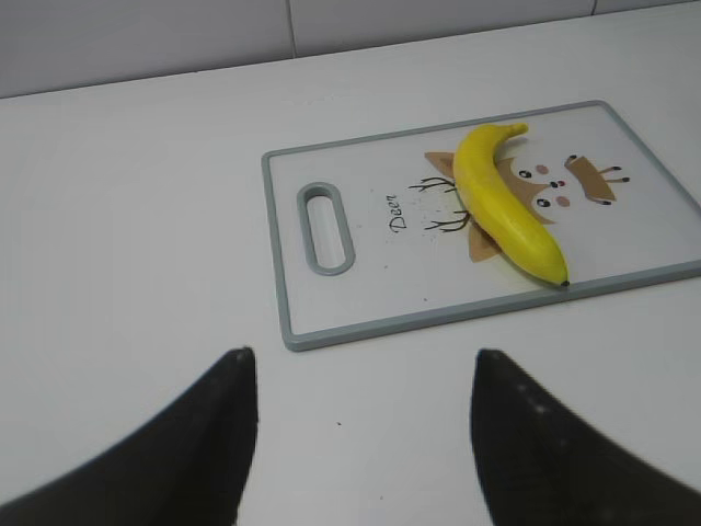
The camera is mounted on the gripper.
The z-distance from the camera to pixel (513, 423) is 0.094 m.
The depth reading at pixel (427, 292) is 0.420 m.
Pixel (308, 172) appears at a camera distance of 0.523 m.
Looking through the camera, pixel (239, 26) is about 0.643 m away.
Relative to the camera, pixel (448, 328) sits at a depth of 0.404 m.
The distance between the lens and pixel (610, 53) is 0.648 m.
